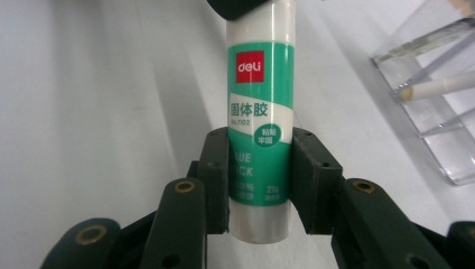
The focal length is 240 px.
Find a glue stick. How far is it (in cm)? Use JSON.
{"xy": [261, 33], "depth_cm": 8.0}
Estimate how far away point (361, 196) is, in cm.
6.4
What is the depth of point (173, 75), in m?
0.164
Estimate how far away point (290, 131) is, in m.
0.090
